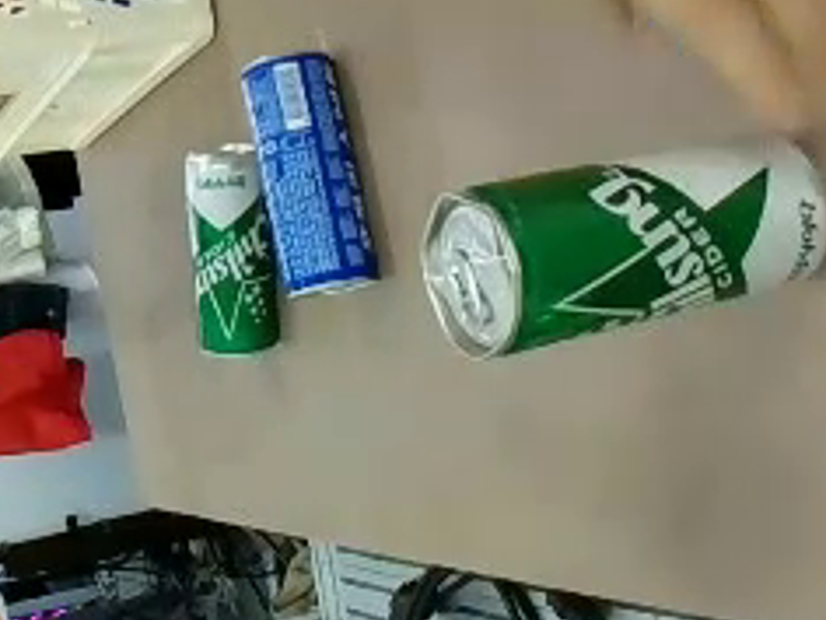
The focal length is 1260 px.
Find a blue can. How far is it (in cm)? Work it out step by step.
Pixel: (313, 187)
Edges: (287, 58), (333, 289)
Span in the image = √((333 - 287)² + (289 - 58)²) = 236 px
Real span ≈ 12.8 cm
Depth = focal length · real span / span in the image = 1260 · 12.8 / 236 = 68.3 cm
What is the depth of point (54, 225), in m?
2.229
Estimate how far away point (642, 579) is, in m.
0.530
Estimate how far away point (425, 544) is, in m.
0.712
